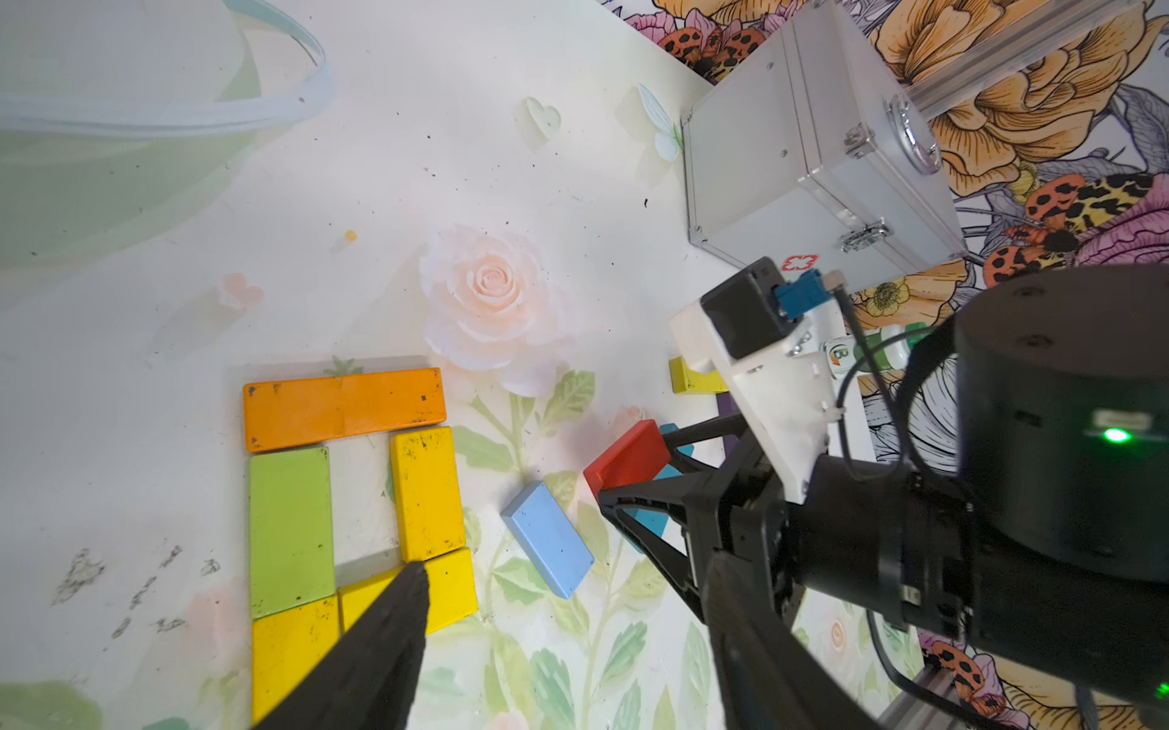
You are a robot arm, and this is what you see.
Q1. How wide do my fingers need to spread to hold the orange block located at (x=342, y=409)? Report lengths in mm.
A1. ~28 millimeters

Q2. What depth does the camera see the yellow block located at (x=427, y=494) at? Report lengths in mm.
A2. ~210 millimeters

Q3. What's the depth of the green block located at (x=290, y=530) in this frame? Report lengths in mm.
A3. ~176 millimeters

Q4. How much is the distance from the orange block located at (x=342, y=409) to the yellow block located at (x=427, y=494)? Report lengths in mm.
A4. ~57 millimeters

